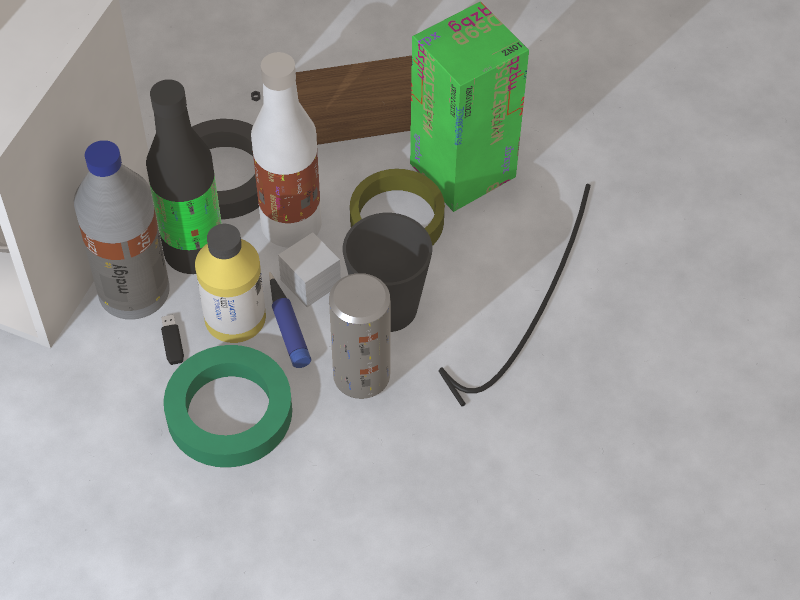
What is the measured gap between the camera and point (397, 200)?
161.6 centimetres

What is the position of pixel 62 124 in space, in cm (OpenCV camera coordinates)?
(-29.0, -15.1, 138.4)

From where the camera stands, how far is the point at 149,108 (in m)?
1.682

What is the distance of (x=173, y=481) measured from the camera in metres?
1.438

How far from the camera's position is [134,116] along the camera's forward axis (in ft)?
4.990

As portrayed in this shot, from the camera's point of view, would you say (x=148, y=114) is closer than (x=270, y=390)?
No

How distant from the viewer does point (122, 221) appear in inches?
55.65

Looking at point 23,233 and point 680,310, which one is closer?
point 23,233

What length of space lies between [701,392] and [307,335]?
37.2cm

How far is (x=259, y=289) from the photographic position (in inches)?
58.30

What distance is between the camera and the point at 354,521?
1417 millimetres

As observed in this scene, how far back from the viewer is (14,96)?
133.5cm

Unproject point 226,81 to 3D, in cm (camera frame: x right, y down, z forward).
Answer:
(-18.4, -23.1, 170.3)

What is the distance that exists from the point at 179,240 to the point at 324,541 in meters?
0.323

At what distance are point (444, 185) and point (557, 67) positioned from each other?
8.70 inches

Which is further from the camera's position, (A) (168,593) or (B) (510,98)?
(B) (510,98)

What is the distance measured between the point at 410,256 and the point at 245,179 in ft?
0.715

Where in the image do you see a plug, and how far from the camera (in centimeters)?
(172,340), 151.2 centimeters
